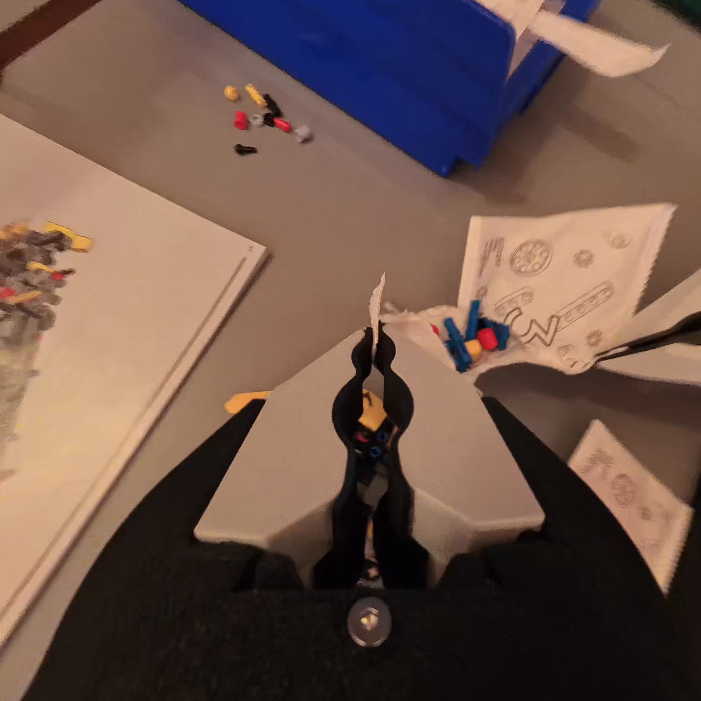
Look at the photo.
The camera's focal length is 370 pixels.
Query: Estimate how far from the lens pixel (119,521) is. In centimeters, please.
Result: About 18.3 cm.
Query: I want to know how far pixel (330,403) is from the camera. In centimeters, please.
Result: Somewhere near 9.3 cm.
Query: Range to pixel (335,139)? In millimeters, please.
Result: Pixel (335,139) sits about 259 mm away.
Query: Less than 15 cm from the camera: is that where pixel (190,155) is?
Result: nope
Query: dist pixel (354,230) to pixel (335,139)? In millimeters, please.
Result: ~71 mm
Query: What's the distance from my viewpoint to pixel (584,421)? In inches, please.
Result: The depth is 8.6 in.
